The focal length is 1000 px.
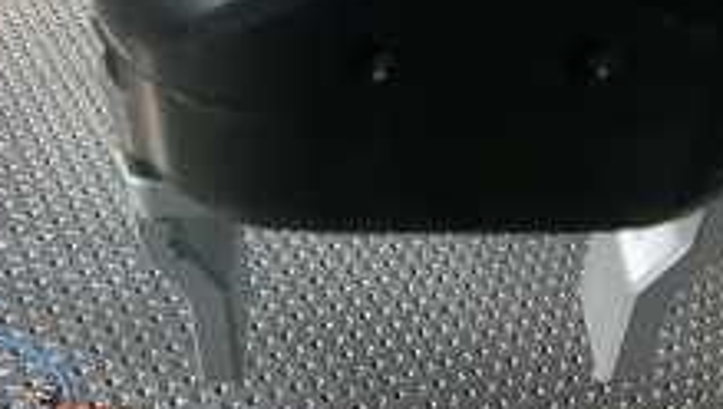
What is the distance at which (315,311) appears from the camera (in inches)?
25.70

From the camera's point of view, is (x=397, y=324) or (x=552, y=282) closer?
(x=397, y=324)

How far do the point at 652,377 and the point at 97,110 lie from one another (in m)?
0.466

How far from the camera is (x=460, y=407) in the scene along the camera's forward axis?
23.75 inches

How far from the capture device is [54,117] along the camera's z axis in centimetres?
78.6

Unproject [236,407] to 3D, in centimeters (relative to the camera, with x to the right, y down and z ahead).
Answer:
(-7.3, 11.8, 57.6)

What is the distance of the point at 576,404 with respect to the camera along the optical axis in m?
0.620

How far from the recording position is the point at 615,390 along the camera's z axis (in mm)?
634

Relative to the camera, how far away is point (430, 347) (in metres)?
0.641

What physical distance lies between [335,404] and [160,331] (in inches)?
4.71

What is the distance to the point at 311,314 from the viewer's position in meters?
0.650

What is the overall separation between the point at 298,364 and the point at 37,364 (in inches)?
6.08

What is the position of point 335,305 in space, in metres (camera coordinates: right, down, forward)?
(-0.017, 0.067, 0.660)

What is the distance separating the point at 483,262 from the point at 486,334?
0.253 ft

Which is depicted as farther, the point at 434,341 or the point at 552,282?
the point at 552,282

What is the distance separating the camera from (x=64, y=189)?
714 mm

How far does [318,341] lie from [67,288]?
0.164 m

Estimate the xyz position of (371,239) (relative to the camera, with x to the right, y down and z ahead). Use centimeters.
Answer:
(0.7, 2.5, 72.1)

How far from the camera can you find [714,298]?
0.727 m

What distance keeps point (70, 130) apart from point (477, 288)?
334 millimetres
